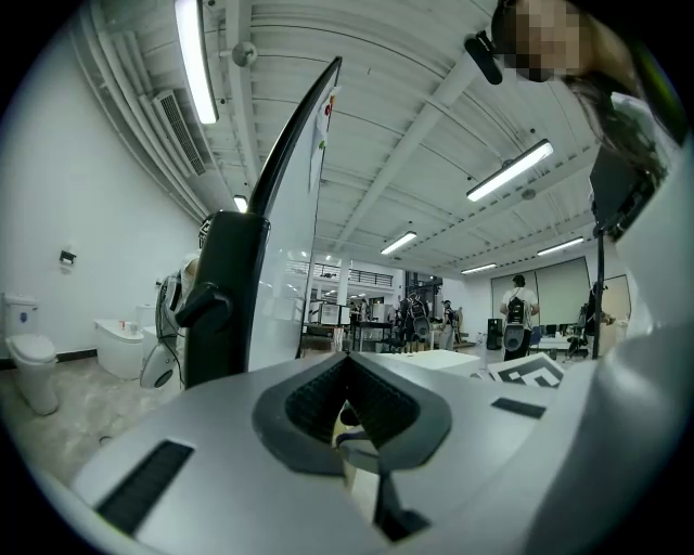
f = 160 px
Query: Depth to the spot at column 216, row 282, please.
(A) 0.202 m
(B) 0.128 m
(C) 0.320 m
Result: B
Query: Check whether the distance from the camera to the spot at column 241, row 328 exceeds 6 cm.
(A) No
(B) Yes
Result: B
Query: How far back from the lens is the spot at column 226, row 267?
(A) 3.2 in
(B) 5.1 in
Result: B
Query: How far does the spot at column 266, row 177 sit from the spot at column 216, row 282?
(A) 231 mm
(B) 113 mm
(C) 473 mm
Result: B
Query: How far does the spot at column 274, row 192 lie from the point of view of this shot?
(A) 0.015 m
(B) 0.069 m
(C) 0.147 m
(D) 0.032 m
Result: C
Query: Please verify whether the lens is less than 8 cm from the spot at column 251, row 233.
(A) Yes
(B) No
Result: B
